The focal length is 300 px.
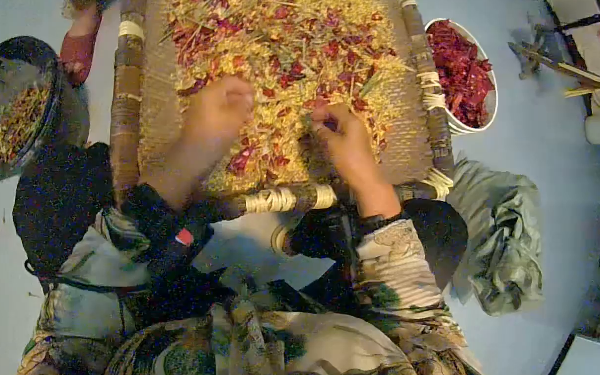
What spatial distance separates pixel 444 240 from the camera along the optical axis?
1.487 ft

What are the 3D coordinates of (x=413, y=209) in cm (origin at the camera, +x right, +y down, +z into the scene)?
(18.7, 3.5, 47.9)

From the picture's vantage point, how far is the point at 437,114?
20.54 inches

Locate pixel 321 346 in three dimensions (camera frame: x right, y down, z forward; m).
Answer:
(0.016, 0.121, 0.209)

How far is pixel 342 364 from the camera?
0.192m

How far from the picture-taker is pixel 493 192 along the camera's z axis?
0.824 metres

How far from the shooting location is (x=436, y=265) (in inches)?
17.39

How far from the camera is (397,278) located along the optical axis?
33.6 cm

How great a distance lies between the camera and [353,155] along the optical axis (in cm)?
38.9

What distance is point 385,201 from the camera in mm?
369

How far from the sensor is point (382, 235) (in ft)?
1.168

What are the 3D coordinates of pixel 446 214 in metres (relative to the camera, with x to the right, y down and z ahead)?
(0.247, 0.042, 0.470)
